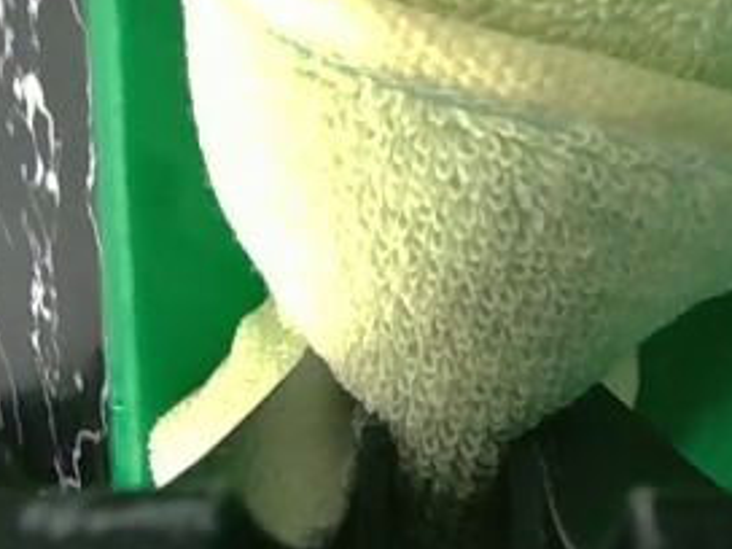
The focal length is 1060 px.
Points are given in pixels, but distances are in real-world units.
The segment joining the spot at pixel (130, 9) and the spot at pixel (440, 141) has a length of 6.9 cm.
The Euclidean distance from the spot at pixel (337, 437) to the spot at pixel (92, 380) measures 29.9 cm.
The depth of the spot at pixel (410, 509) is 9.5 cm.
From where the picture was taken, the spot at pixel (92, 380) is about 37.4 cm away.
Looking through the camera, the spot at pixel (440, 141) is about 7.6 cm away.
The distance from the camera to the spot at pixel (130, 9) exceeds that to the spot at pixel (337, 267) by 4.6 cm.
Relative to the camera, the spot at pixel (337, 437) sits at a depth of 9.0 cm.
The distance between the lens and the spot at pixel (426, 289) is 8.4 cm.
